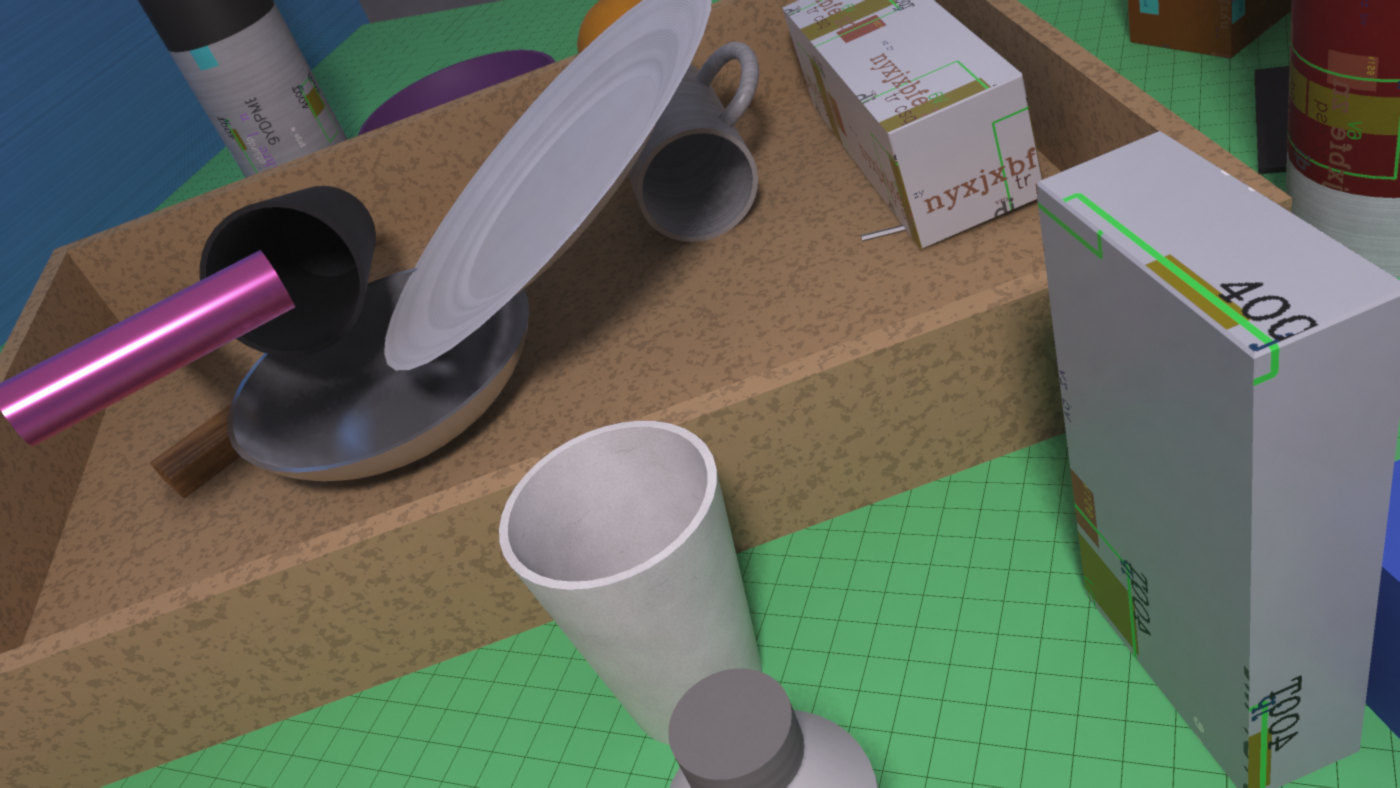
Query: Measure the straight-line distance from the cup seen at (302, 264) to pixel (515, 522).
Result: 0.37 meters
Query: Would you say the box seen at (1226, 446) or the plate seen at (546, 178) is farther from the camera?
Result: the plate
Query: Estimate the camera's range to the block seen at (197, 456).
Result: 0.62 meters
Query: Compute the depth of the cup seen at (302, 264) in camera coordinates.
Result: 0.68 meters
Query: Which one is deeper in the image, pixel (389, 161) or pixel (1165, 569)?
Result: pixel (389, 161)
